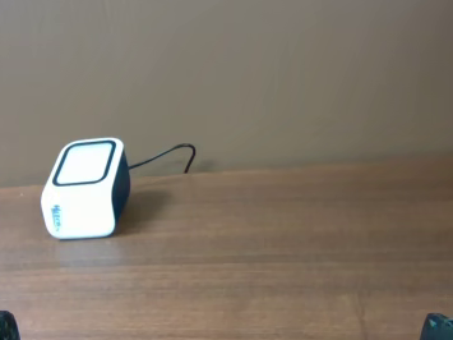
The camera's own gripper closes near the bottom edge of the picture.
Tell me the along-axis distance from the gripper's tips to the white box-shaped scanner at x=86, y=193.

36.4 centimetres

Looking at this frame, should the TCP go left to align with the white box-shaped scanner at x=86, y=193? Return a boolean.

True

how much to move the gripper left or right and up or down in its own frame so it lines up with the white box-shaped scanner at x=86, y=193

16.0 centimetres to the left, then 14.6 centimetres down

